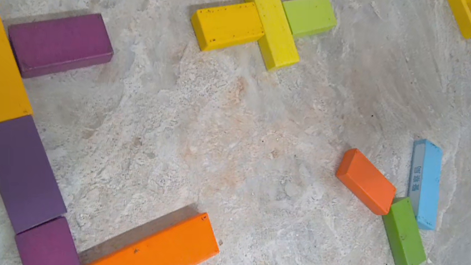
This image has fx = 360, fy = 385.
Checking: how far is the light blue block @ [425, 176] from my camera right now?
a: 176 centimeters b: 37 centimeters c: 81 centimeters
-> b
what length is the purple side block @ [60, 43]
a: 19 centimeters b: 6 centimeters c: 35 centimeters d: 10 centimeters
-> b
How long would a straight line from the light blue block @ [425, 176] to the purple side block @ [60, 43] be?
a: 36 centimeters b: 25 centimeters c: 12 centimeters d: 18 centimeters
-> a
